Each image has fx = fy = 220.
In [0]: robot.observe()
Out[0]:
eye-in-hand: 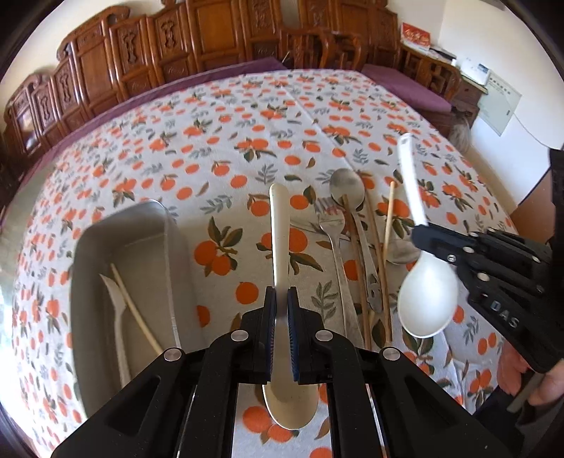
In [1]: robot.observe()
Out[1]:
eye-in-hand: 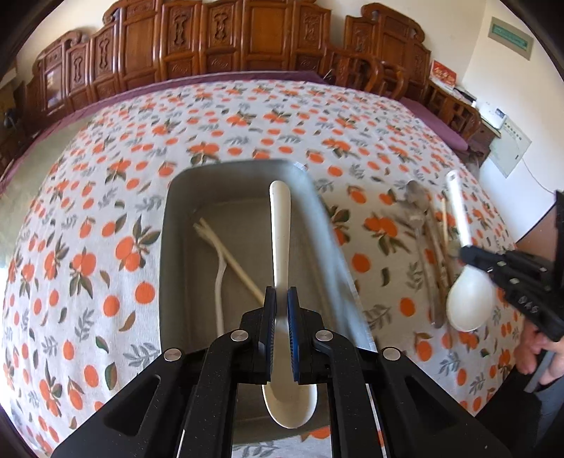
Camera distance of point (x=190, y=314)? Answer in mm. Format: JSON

{"estimate_mm": 156}

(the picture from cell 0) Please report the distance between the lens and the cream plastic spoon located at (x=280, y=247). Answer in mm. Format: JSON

{"estimate_mm": 114}

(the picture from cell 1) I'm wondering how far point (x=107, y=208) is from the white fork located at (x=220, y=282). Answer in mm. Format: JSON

{"estimate_mm": 185}

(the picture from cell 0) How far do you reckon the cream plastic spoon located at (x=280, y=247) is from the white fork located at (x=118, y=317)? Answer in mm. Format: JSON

{"estimate_mm": 174}

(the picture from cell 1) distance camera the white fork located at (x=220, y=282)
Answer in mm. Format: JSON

{"estimate_mm": 175}

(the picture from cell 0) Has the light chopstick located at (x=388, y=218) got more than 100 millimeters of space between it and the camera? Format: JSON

{"estimate": true}

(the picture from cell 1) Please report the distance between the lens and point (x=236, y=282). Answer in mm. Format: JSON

{"estimate_mm": 178}

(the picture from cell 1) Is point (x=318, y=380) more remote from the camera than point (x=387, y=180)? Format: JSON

{"estimate": false}

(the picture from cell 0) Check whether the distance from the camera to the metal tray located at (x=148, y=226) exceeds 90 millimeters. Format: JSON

{"estimate": true}

